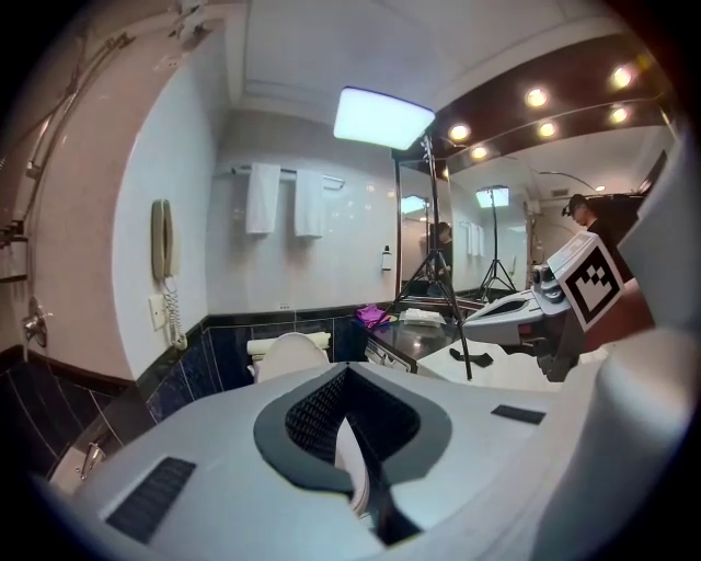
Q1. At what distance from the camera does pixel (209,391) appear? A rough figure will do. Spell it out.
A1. Fifty-five centimetres

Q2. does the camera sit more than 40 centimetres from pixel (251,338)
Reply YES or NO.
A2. YES

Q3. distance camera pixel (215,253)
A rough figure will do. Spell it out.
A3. Sixty-nine centimetres

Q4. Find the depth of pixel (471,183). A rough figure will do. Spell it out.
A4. One hundred twelve centimetres

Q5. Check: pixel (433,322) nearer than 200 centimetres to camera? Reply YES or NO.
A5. YES

